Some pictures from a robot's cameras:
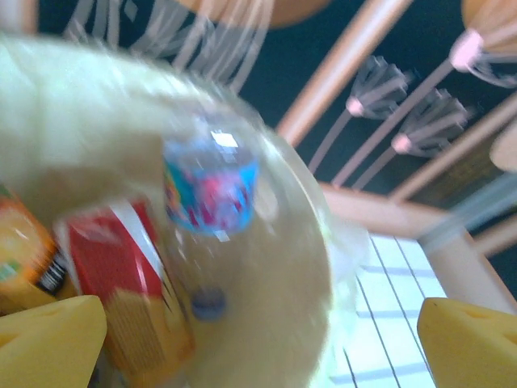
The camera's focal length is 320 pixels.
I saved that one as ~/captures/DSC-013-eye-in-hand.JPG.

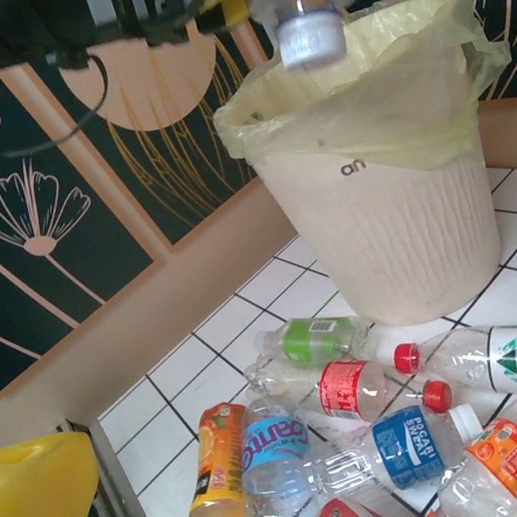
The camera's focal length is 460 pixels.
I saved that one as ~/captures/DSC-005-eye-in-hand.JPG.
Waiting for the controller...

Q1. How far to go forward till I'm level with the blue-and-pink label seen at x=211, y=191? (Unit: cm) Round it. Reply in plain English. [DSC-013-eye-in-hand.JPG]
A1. 13 centimeters ahead.

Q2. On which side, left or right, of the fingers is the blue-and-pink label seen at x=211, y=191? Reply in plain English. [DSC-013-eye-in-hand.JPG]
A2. From what I can see, left.

